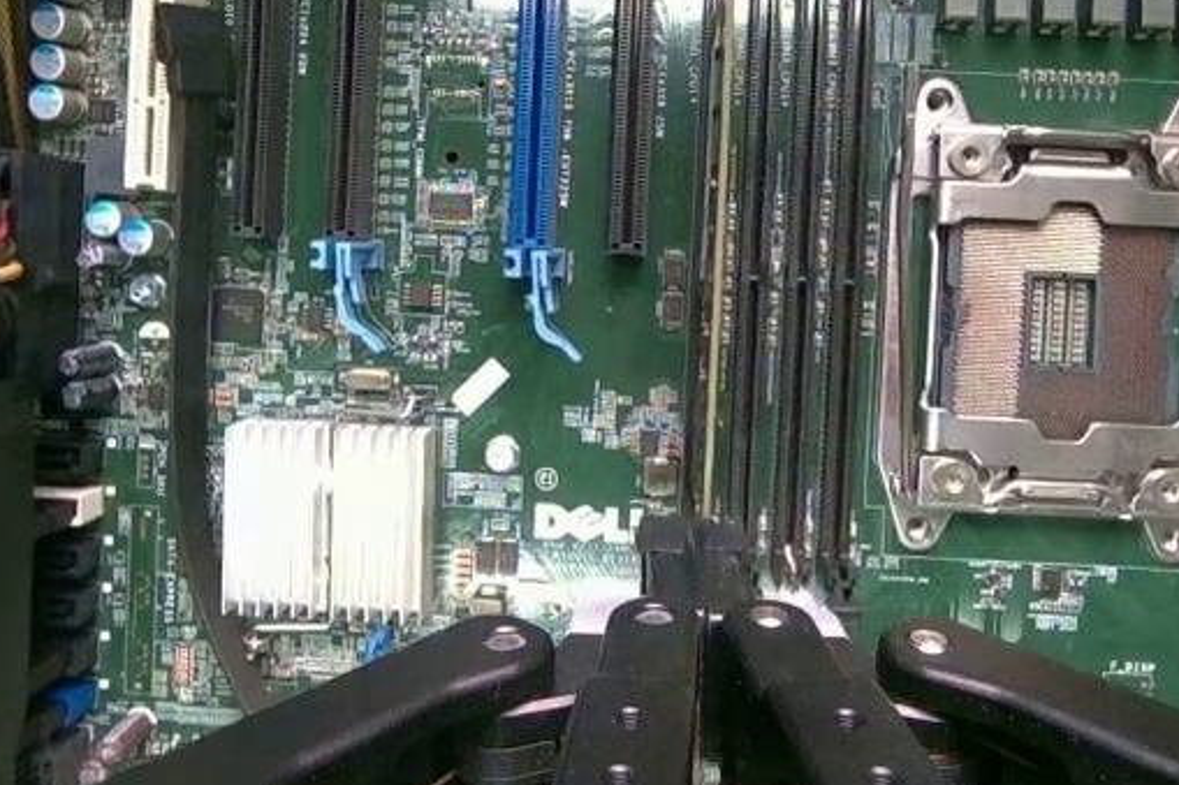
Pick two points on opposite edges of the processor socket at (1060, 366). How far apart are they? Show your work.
Actual span ≈ 8.3 cm
Edges: (1053, 513), (1073, 132)
Span in the image = √((1073 - 1053)² + (513 - 132)²) = 382 px
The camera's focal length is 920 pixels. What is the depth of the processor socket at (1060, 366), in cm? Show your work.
Distance = focal length × actual span / span in the image = 920 × 8.3 / 382 = 20.0 cm
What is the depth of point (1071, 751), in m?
0.084
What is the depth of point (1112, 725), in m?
0.084
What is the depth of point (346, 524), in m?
0.195
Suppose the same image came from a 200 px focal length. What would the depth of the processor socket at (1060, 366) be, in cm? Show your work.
Distance = focal length × actual span / span in the image = 200 × 8.3 / 382 = 4.3 cm
